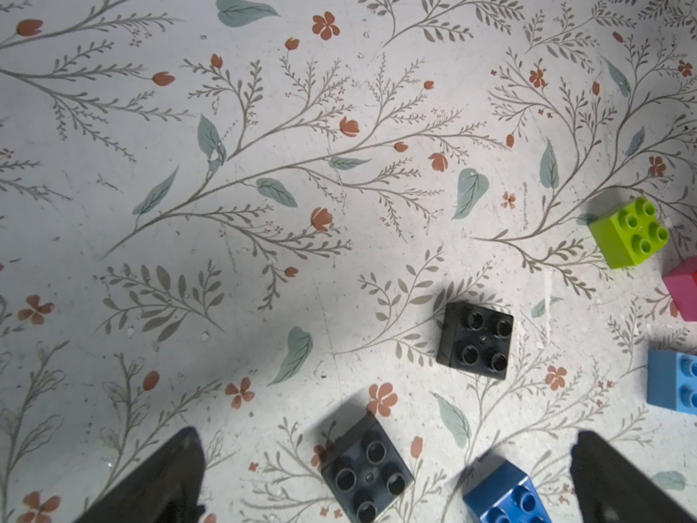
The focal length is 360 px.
1. If the box drawn around the black brick @ (366, 471) is expanded until it covers the dark blue brick @ (512, 514) too, which vertical edge of the box stays where it was, the right or left one?
Left.
2. Would the black brick @ (366, 471) have to shift left in the image to move horizontally toward the dark blue brick @ (512, 514)?
No.
